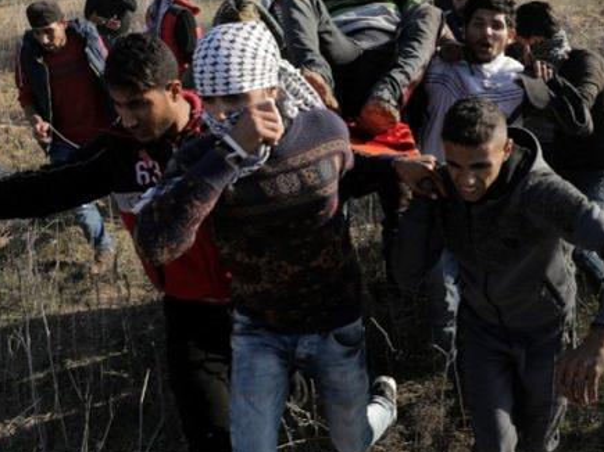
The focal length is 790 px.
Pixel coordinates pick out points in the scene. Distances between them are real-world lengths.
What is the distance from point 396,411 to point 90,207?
102 inches

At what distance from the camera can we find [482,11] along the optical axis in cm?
321

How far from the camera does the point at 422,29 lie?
3.55 metres

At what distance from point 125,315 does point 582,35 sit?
7464 mm

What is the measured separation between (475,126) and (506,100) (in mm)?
1102

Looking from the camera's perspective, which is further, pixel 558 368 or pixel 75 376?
pixel 75 376

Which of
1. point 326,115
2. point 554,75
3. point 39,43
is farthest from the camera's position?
point 39,43

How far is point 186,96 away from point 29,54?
248 centimetres

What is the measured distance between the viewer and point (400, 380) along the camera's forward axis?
3854 millimetres

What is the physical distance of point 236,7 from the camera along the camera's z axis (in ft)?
11.0

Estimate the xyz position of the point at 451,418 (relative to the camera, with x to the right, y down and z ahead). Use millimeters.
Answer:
(668, 851, 3498)

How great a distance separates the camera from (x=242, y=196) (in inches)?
95.8

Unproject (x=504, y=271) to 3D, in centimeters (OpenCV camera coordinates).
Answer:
(67, 15, 256)

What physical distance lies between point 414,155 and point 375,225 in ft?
8.10

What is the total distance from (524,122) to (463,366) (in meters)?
1.25

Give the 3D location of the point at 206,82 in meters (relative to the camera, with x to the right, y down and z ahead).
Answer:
(-0.27, -0.42, 2.30)

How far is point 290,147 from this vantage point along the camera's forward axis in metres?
2.45

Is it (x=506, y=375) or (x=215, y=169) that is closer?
(x=215, y=169)

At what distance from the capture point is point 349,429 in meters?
2.80

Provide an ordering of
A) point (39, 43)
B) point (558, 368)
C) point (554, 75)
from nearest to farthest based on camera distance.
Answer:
point (558, 368)
point (554, 75)
point (39, 43)

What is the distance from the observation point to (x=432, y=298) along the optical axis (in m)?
3.63

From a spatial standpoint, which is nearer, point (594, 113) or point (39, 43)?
point (594, 113)

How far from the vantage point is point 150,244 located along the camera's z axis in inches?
89.3
